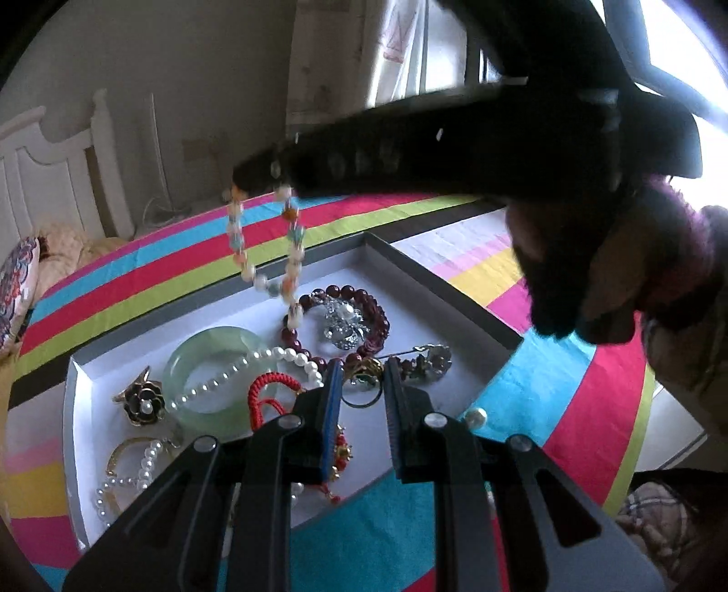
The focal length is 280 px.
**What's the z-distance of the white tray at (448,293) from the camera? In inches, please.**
7.8

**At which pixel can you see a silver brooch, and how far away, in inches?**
(341,321), 7.5 inches

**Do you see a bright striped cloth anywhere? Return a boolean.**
true

